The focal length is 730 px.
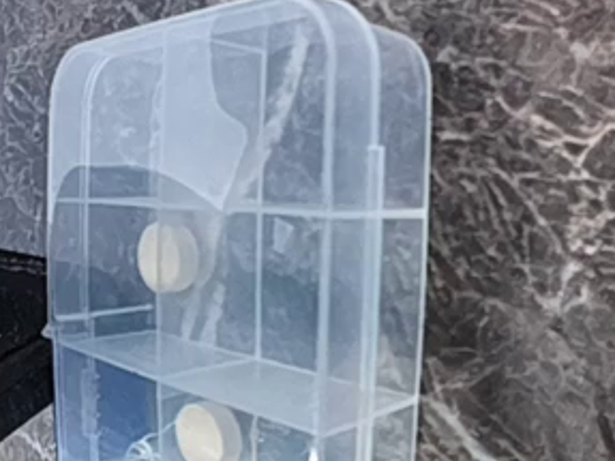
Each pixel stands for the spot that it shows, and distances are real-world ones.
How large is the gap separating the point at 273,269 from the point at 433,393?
0.102ft

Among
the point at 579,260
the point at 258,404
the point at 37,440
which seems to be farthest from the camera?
the point at 37,440

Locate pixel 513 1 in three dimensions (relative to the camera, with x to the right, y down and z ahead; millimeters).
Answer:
(25, -28, 85)

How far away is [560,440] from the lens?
0.271ft

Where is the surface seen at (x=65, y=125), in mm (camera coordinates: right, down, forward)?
(-42, -18, 121)

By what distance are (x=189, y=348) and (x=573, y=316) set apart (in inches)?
2.56

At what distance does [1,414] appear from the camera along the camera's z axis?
127 millimetres

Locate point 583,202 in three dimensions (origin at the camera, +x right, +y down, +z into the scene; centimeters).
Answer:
(3.2, -0.3, 8.0)

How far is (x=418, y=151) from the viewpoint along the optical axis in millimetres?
92

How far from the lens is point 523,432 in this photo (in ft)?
0.282

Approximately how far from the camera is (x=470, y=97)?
0.090 meters

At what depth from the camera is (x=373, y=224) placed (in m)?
0.084

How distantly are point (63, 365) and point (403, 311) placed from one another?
64 mm

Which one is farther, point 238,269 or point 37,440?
point 37,440

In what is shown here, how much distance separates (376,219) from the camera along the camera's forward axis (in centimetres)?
8.5

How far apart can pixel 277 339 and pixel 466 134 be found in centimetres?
4.3

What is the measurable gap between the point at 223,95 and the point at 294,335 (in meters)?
0.039

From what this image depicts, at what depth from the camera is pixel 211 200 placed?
0.118 metres

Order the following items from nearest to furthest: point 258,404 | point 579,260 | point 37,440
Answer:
1. point 579,260
2. point 258,404
3. point 37,440

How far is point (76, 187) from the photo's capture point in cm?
12.2

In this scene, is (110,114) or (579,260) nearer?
(579,260)
